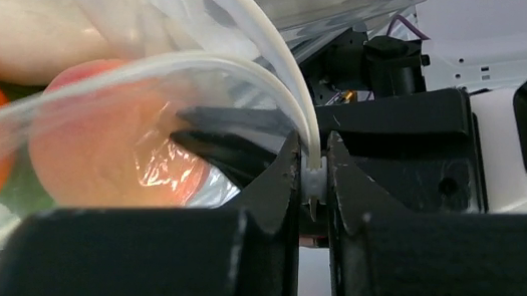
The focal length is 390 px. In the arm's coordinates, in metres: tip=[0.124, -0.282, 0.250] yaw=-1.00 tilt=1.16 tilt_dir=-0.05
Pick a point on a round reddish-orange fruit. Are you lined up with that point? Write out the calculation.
Round reddish-orange fruit: at (115, 139)
Spot straight below the gripper: (260, 132)
Offset right in the image ~ -0.029 m
Offset up in the image ~ -0.006 m
Image right, in the arm's axes = (cos(yaw), sin(yaw)) = (cos(-1.00), sin(-1.00)) = (0.540, -0.841)
Image up, in the arm's axes = (-sin(yaw), cos(yaw)) = (0.841, 0.540)
Move = offset right * image right + offset up * image up = -0.029 * (0.540, -0.841) + (-0.006) * (0.841, 0.540) = (-0.021, 0.021) m
Goal = tip + move = (0.124, -0.282) + (-0.021, 0.021) = (0.103, -0.261) m
Length of the move = sqrt((-0.021)**2 + 0.021**2) = 0.030 m
Lined up (within 0.02 m)? 0.030 >= 0.02, so no
